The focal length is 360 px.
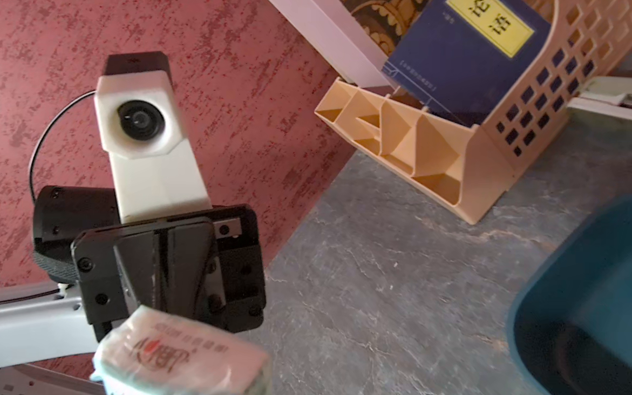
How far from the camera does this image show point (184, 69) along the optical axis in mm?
572

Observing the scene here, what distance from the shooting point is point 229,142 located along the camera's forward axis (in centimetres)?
64.4

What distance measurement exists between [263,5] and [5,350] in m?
0.536

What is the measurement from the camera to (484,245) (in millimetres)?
414

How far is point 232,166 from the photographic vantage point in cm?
66.3

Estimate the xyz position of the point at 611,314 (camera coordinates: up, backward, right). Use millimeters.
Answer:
(-87, -307, 232)

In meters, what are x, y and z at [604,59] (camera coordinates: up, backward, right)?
(0.130, -0.406, 0.289)

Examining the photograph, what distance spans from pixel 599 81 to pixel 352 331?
0.363 m

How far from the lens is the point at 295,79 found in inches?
25.60

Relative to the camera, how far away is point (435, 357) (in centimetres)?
38.9

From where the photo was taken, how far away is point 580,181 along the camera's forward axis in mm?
379

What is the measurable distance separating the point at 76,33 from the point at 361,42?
0.398m

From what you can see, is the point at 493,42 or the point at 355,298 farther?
the point at 355,298

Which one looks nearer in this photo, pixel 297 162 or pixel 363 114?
pixel 363 114

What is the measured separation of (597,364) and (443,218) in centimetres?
20.5

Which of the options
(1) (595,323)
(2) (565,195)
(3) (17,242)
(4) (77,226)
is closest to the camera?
(4) (77,226)

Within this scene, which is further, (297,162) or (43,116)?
(297,162)

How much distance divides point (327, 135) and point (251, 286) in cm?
52.7

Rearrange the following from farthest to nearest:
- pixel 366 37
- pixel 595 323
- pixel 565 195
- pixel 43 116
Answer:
pixel 43 116, pixel 366 37, pixel 565 195, pixel 595 323

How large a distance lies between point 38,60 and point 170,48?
0.183m

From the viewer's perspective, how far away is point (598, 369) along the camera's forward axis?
295 mm

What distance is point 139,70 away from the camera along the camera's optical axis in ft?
0.536

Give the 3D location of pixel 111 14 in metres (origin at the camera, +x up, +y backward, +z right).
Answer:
(0.244, -0.508, -0.295)
